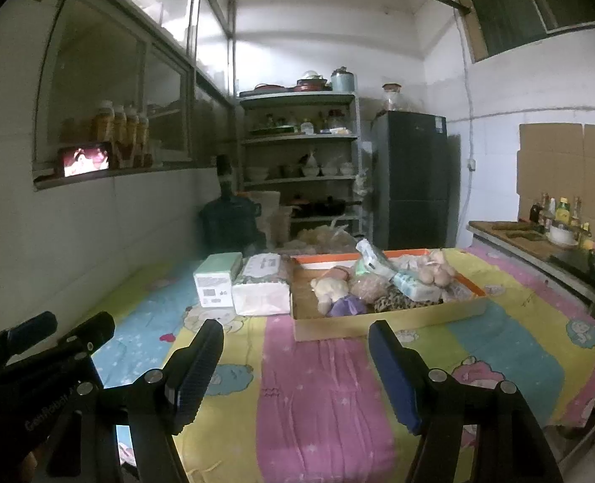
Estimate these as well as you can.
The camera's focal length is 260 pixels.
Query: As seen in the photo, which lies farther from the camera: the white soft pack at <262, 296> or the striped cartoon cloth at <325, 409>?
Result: From the camera's viewpoint, the farther of the white soft pack at <262, 296> and the striped cartoon cloth at <325, 409> is the white soft pack.
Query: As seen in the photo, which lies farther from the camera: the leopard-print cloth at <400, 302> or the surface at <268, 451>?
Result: From the camera's viewpoint, the farther of the leopard-print cloth at <400, 302> and the surface at <268, 451> is the leopard-print cloth at <400, 302>.
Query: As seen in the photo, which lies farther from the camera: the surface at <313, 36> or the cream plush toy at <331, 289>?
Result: From the camera's viewpoint, the farther of the surface at <313, 36> and the cream plush toy at <331, 289> is the surface at <313, 36>.
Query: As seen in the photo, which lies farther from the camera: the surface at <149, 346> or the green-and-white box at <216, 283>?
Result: From the camera's viewpoint, the farther of the surface at <149, 346> and the green-and-white box at <216, 283> is the green-and-white box at <216, 283>.
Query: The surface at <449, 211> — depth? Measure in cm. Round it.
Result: From the lens, the surface at <449, 211> is about 211 centimeters away.
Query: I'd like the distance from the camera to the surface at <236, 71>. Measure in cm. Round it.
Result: The surface at <236, 71> has a depth from the camera of 209 centimeters.
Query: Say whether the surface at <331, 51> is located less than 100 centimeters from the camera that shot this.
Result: no
